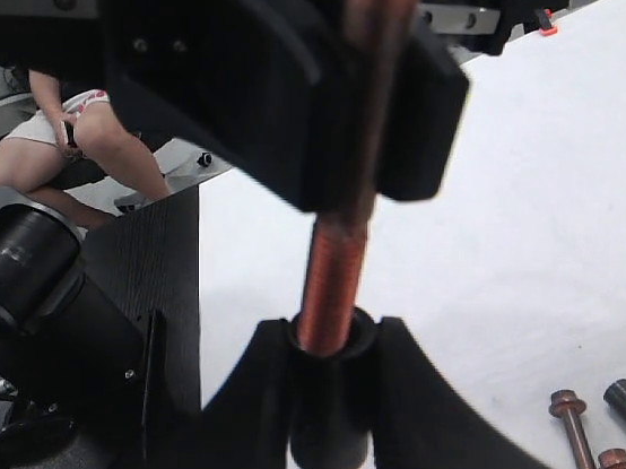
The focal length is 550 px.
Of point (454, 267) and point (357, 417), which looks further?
point (454, 267)

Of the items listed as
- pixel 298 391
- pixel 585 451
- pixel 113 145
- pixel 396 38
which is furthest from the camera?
pixel 113 145

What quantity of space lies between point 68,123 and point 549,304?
5.328 ft

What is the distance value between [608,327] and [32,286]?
0.404 m

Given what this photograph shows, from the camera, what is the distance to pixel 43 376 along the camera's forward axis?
1.518 feet

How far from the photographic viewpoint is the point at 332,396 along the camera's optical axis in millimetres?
107

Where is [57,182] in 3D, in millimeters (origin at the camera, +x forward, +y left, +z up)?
(1814, 827, 169)

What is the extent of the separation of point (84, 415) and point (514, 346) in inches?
13.77

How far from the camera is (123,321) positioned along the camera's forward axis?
1.615 ft

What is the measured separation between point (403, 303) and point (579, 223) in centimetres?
14.8

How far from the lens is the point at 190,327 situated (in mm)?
514

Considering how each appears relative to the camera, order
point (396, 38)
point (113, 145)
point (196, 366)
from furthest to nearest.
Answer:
point (113, 145) → point (196, 366) → point (396, 38)

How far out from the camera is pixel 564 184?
0.458 metres

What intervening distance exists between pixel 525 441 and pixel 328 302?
0.284 meters

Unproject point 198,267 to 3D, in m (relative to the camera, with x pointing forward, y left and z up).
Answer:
(0.574, 0.118, -0.034)

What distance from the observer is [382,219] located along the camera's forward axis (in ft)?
1.690

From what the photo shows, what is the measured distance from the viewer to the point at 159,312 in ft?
1.762

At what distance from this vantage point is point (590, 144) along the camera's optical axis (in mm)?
480

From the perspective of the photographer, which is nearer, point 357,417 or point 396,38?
point 396,38

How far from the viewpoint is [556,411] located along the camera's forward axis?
0.322 meters

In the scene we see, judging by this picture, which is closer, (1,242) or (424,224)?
(1,242)

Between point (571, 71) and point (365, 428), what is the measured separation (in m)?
0.562

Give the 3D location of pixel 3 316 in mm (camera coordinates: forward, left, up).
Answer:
(404, 219, -58)
